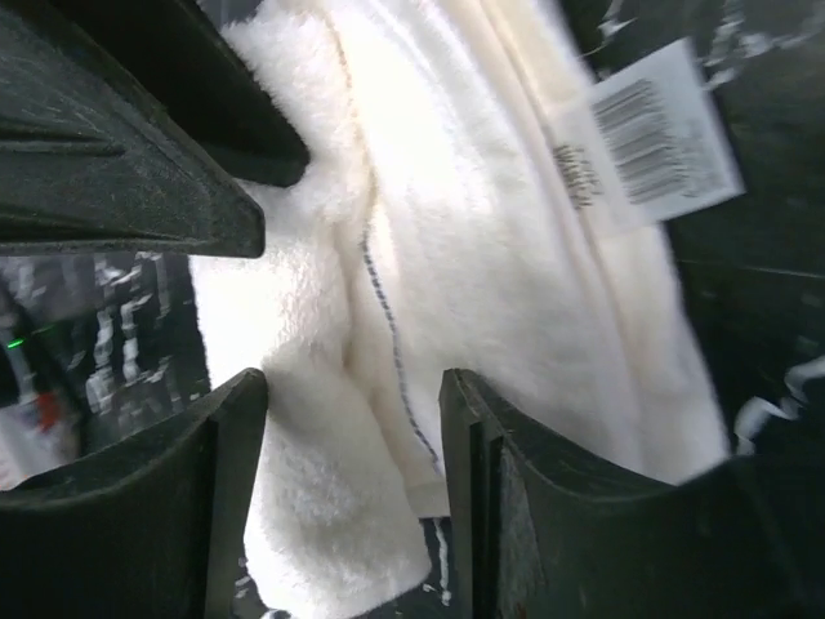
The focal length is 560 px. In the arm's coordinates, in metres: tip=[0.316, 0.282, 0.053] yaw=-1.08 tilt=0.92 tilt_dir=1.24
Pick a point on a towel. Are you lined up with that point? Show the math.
Towel: pixel (433, 270)
Where the gripper would land if lowered straight down: (402, 359)
Error right in the picture ~ 0.014 m
Error up in the picture ~ 0.029 m
Picture right, in the arm's axes = (cos(yaw), sin(yaw)) = (cos(-1.08), sin(-1.08)) = (0.471, -0.882)
Picture up, in the arm's axes = (-sin(yaw), cos(yaw)) = (0.882, 0.471)
Move = error right * picture right + error up * picture up = 0.014 * (0.471, -0.882) + 0.029 * (0.882, 0.471) = (0.032, 0.001) m
Target = tip + move = (0.316, 0.282) + (0.032, 0.001) = (0.348, 0.283) m
Length of the move = sqrt(0.032**2 + 0.001**2) = 0.032 m
Lined up (within 0.02 m)? 0.032 >= 0.02, so no
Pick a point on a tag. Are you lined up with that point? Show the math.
Tag: pixel (642, 132)
Where the gripper would land if lowered straight down: (402, 359)
Error right in the picture ~ 0.061 m
Error up in the picture ~ 0.061 m
Picture right, in the arm's axes = (cos(yaw), sin(yaw)) = (cos(-1.08), sin(-1.08)) = (0.471, -0.882)
Picture up, in the arm's axes = (-sin(yaw), cos(yaw)) = (0.882, 0.471)
Move = error right * picture right + error up * picture up = 0.061 * (0.471, -0.882) + 0.061 * (0.882, 0.471) = (0.083, -0.025) m
Target = tip + move = (0.316, 0.282) + (0.083, -0.025) = (0.399, 0.257) m
Length of the move = sqrt(0.083**2 + (-0.025)**2) = 0.087 m
Lined up (within 0.02 m)? 0.087 >= 0.02, so no
